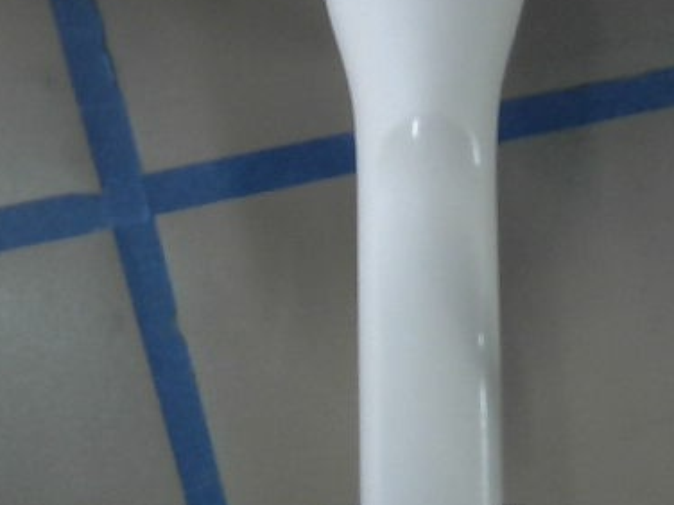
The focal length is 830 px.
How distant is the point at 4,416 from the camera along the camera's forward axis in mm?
203

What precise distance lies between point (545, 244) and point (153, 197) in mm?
98

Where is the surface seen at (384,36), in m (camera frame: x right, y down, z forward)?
(0.007, -0.034, 0.130)

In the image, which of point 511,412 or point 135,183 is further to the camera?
point 511,412

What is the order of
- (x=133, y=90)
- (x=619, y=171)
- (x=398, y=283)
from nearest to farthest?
(x=398, y=283), (x=133, y=90), (x=619, y=171)

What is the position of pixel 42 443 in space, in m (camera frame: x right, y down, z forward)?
(-0.072, 0.047, 0.206)

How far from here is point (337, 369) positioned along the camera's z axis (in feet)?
0.70

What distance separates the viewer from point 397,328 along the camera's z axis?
0.430ft

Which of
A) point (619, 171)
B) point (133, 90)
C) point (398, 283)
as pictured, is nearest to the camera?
point (398, 283)

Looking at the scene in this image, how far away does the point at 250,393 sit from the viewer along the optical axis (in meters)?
0.21

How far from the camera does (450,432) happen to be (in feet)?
0.43

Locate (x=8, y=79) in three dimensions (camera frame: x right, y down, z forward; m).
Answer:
(-0.072, -0.038, 0.185)

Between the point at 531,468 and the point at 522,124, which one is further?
the point at 531,468

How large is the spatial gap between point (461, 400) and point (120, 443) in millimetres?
110

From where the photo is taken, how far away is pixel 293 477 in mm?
217

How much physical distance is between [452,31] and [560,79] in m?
0.08

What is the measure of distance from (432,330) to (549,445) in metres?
0.11

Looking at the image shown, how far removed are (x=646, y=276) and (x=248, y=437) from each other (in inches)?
4.44

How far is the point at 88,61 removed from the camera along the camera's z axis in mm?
186

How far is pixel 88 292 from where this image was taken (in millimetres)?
199

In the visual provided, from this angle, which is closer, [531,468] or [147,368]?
[147,368]

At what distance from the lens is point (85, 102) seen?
0.618 ft

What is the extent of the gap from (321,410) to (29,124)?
0.323 feet
